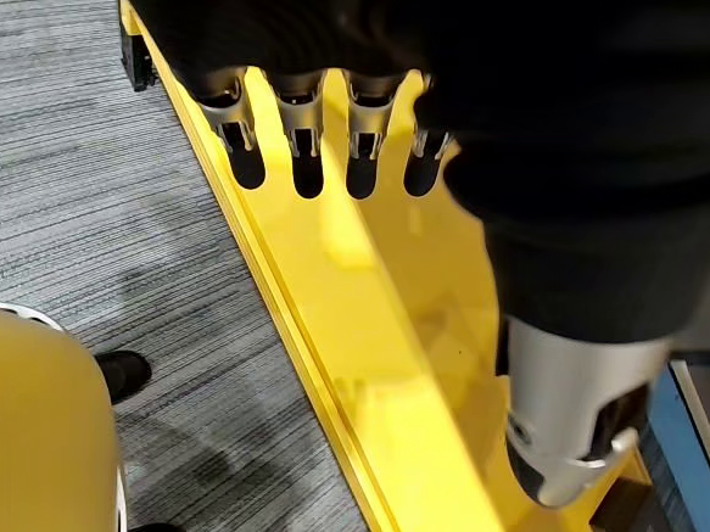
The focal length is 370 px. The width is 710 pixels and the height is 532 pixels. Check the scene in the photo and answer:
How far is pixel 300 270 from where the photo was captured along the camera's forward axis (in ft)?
1.412

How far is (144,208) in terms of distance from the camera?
1.848 ft

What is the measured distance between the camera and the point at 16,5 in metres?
0.549

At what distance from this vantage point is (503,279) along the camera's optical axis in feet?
0.266

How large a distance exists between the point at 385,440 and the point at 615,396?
36.2 centimetres

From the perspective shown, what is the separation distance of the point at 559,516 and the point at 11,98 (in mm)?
970

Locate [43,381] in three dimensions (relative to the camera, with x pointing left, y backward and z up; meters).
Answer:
(0.098, -0.113, -0.036)

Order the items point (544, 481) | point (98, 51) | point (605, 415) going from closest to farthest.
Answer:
point (605, 415)
point (544, 481)
point (98, 51)

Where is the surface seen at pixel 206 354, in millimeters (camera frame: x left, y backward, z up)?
(228, -555, -136)

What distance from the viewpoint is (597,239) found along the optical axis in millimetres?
65

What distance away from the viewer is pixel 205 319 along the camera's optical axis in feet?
1.861

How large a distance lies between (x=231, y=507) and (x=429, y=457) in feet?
1.006

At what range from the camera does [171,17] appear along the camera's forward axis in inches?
2.51

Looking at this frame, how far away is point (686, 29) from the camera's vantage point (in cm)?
4.5

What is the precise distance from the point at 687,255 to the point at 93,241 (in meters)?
0.630

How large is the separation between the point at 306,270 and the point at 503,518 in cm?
40.1

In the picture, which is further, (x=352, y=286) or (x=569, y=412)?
(x=352, y=286)

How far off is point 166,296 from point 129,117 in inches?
11.40

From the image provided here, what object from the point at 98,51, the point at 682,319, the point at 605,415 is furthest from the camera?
the point at 98,51

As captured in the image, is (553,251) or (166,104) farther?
(166,104)

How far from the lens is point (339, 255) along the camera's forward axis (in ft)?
1.482

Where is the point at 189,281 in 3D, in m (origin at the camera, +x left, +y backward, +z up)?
(0.258, -0.569, -0.024)
